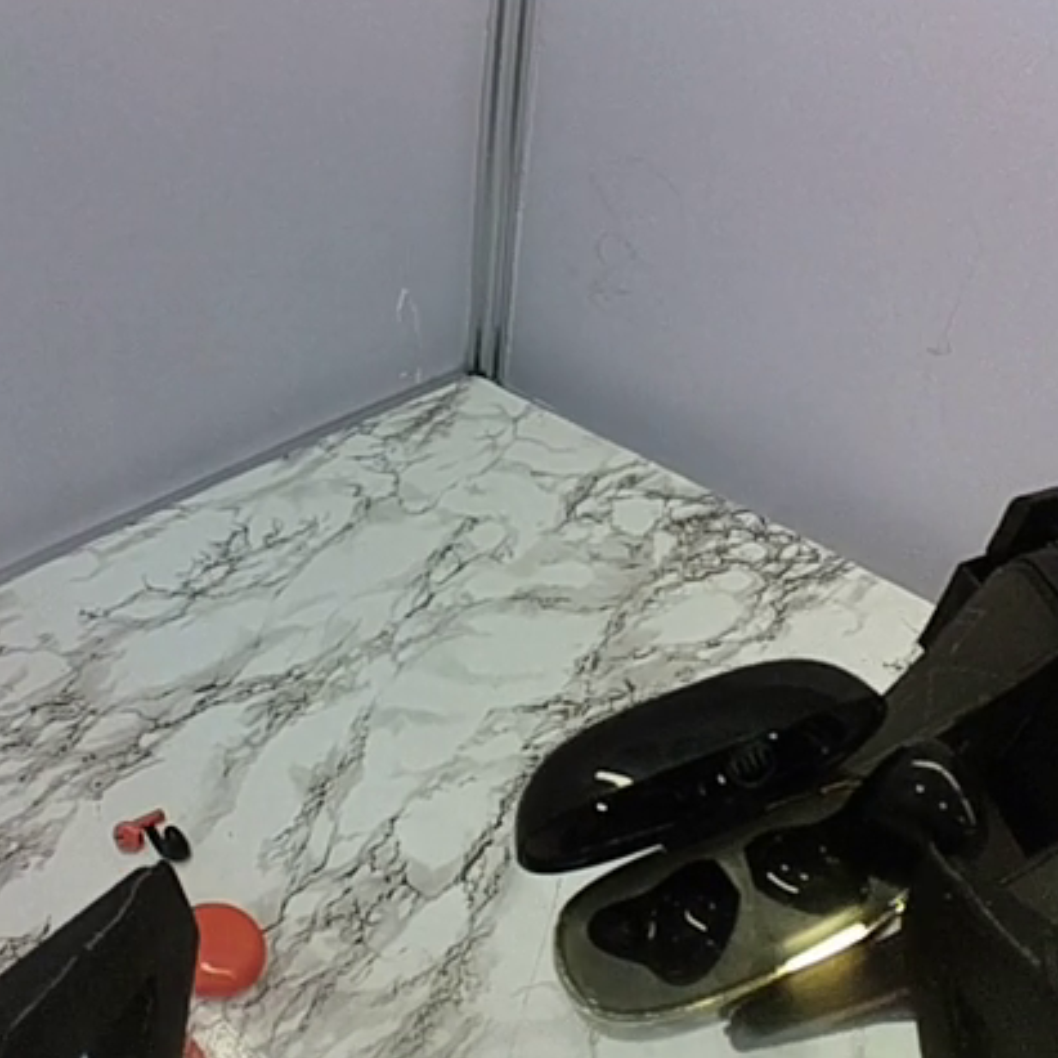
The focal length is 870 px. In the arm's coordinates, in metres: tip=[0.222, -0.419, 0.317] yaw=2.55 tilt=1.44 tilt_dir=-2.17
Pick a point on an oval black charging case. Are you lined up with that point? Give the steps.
Oval black charging case: pixel (711, 776)
Where the gripper would land, going straight down: (540, 965)
Gap right in the image ≈ 0.022 m
Gap up in the image ≈ 0.022 m
Image right, in the arm's axes = (cos(yaw), sin(yaw)) = (cos(2.55), sin(2.55)) = (-0.830, 0.558)
Image up, in the arm's axes = (-sin(yaw), cos(yaw)) = (-0.558, -0.830)
Move = gap right × image right + gap up × image up = 0.022 × (-0.830, 0.558) + 0.022 × (-0.558, -0.830) = (-0.031, -0.006) m
Goal = tip + move = (0.222, -0.419) + (-0.031, -0.006) = (0.191, -0.425) m
Length of the move = √((-0.031)² + (-0.006)²) = 0.032 m
Lined up (within 0.02 m)? 0.032 ≥ 0.02, so no
